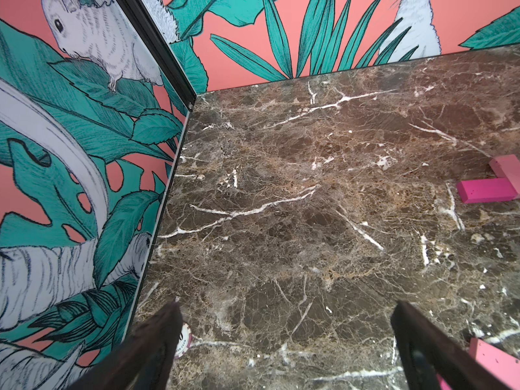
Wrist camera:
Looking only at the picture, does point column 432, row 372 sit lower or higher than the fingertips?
Lower.

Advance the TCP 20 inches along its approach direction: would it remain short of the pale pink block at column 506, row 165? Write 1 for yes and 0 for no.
0

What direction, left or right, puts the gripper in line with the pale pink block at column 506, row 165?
Right.

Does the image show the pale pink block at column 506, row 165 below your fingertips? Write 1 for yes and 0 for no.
0.

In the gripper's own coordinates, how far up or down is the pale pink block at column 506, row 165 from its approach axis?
1.1 inches down.

